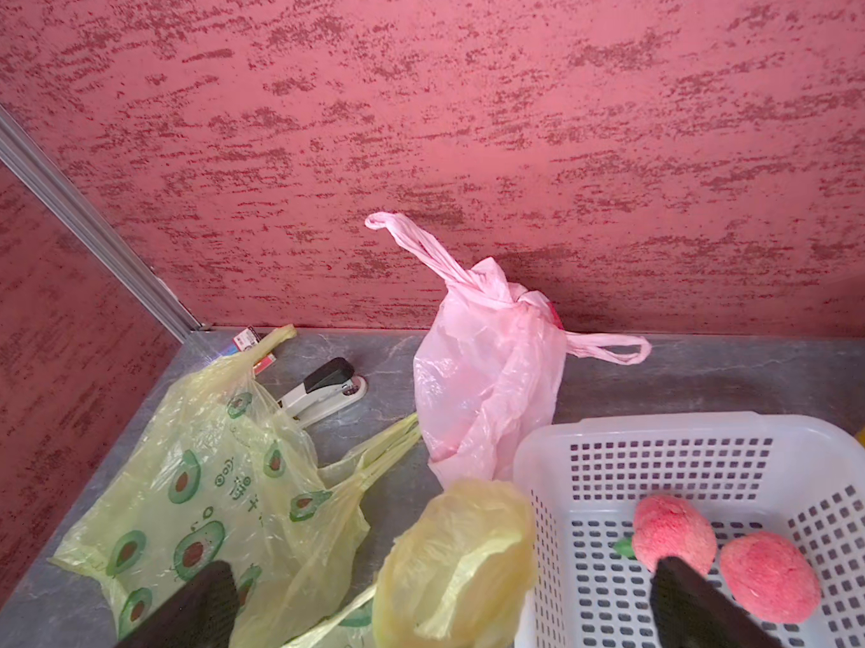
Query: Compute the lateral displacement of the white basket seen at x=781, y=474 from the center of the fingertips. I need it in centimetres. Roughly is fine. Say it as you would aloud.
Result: Right by thirty centimetres
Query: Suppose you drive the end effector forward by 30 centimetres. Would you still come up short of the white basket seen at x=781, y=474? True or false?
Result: False
